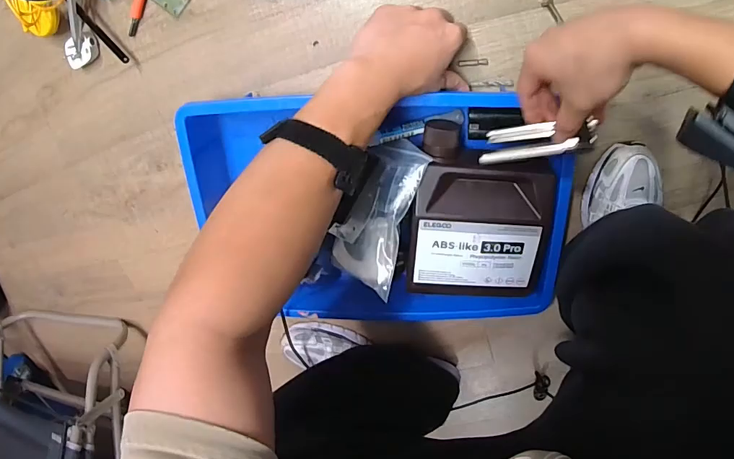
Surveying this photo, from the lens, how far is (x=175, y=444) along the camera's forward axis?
0.220 m

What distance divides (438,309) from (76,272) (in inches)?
27.07

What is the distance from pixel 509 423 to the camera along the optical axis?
0.811 metres

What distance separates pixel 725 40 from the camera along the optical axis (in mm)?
192

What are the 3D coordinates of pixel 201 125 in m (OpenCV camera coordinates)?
(-0.201, -0.118, 0.496)

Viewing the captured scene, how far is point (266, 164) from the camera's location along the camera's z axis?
30.6cm

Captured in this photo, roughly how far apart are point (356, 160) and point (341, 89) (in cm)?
5.8

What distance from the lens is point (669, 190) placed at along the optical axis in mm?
516

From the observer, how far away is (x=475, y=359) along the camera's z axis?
0.715 metres

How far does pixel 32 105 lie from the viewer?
57.4 cm

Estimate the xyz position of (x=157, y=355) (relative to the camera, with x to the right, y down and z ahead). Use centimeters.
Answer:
(-13.3, 8.3, 25.2)

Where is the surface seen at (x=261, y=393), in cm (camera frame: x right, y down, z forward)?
(-7.0, 10.8, 27.2)

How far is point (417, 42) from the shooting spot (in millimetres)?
361

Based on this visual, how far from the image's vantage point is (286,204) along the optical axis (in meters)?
0.294
